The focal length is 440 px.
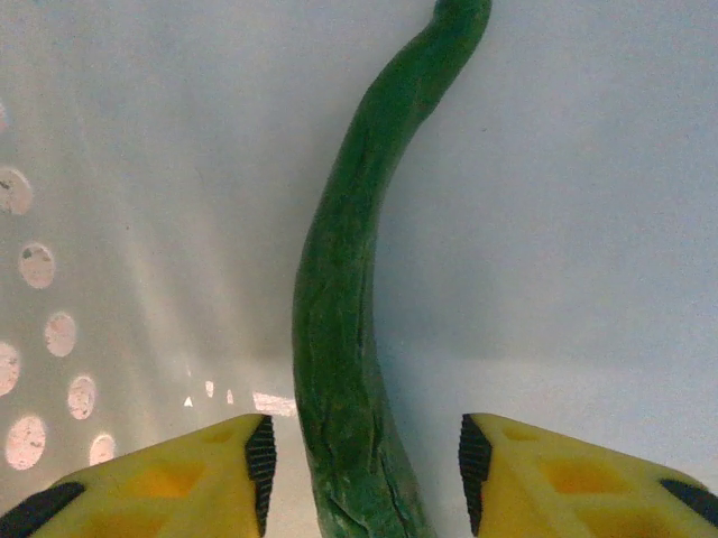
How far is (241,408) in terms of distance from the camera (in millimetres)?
116

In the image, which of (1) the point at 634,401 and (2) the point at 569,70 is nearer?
(2) the point at 569,70

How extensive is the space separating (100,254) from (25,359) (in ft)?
0.12

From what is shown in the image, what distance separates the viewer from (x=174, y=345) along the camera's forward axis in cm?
11.2

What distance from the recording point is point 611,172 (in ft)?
0.33

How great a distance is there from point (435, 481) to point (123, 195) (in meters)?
0.11

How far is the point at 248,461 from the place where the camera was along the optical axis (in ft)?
0.25

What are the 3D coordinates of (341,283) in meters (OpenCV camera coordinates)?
(-0.004, 0.002, 0.089)

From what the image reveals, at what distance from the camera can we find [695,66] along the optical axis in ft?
0.31

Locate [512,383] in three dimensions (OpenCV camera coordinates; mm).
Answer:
(39, 29, 114)

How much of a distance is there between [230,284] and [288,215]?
0.02 meters

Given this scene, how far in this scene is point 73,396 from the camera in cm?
11.7

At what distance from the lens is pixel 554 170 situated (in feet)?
0.33

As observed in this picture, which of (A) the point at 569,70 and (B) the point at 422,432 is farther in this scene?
(B) the point at 422,432

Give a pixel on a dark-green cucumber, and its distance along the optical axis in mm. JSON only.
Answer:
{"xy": [349, 304], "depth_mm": 90}

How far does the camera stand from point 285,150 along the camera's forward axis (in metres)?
0.10

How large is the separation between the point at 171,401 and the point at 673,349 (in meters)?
0.13
